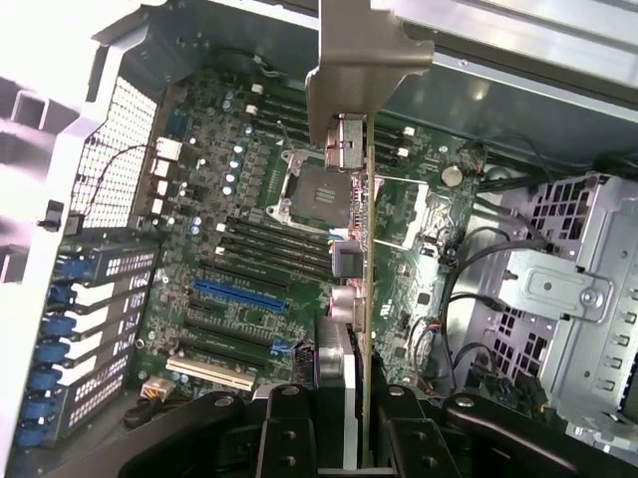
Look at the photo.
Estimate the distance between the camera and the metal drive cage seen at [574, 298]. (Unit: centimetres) 30.6
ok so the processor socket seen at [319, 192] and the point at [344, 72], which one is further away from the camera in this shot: processor socket seen at [319, 192]
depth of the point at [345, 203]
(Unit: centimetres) 38.0
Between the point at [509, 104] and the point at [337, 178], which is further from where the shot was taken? point at [337, 178]
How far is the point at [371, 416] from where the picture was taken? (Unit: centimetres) 11.2
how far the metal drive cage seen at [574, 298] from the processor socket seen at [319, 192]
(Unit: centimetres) 23.3
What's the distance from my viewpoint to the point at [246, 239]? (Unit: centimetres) 38.3
